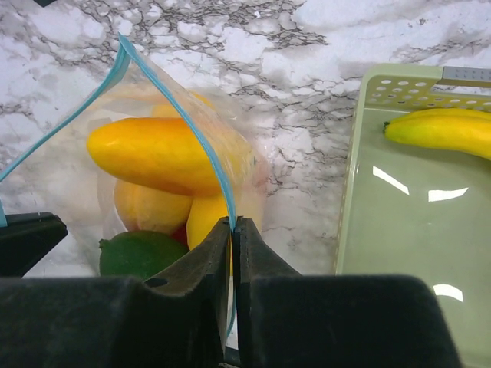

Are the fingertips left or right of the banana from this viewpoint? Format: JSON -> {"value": "left"}
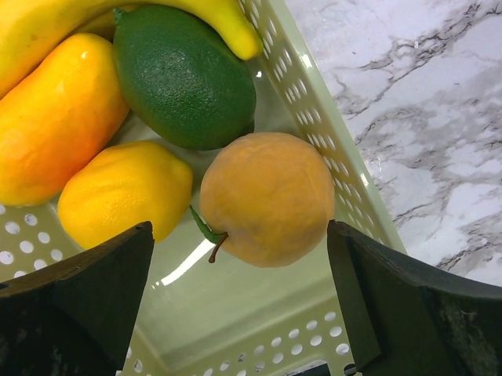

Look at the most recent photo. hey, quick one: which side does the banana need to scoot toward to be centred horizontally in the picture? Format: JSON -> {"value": "right"}
